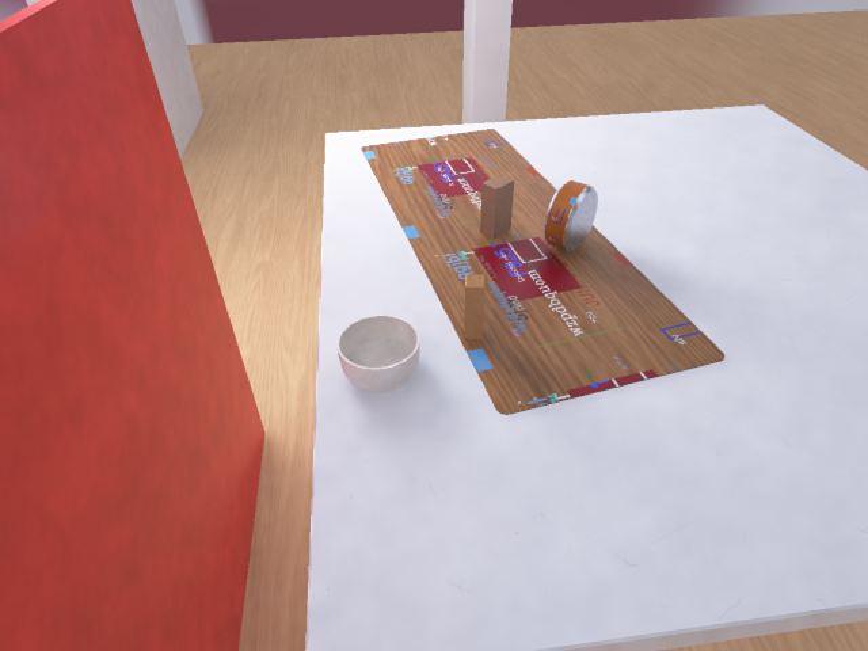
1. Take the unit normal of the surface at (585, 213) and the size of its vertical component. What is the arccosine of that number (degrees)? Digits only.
90
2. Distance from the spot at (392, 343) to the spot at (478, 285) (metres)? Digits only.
0.11
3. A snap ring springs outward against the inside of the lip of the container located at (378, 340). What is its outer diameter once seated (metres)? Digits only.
0.08
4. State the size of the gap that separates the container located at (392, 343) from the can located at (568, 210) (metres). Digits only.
0.24
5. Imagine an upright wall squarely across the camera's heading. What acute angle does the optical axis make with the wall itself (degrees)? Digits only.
50
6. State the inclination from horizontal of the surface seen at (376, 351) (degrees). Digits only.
0
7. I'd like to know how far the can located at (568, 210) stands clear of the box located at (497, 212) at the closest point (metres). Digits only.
0.06
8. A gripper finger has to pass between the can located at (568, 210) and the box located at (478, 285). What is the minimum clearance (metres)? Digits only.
0.16
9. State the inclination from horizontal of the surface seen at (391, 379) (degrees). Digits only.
84
